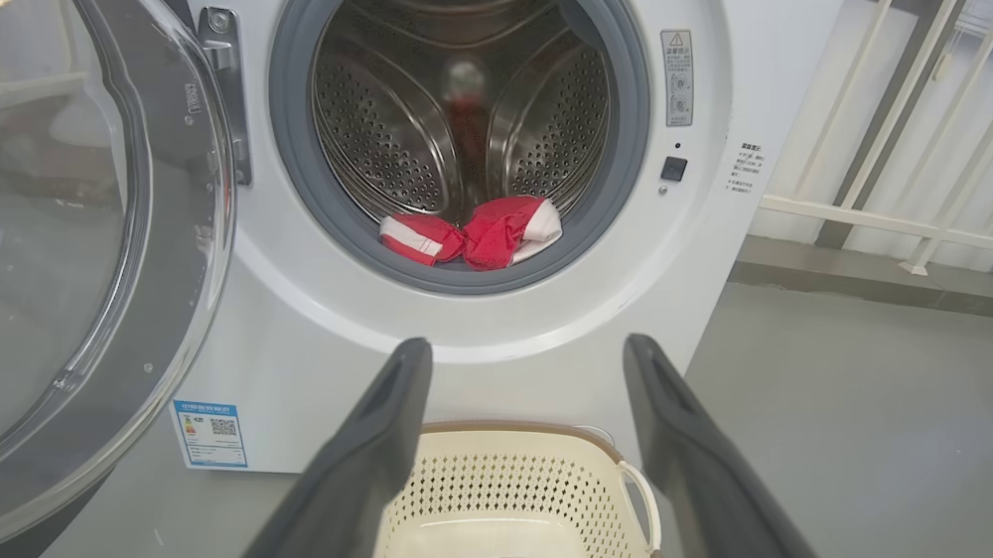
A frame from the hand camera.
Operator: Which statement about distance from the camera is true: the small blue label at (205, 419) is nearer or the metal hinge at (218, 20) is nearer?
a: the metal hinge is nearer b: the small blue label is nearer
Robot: a: the metal hinge is nearer
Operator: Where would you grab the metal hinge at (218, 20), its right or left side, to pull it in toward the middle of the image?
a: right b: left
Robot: a: right
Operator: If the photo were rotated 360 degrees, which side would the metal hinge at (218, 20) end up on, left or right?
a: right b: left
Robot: b: left
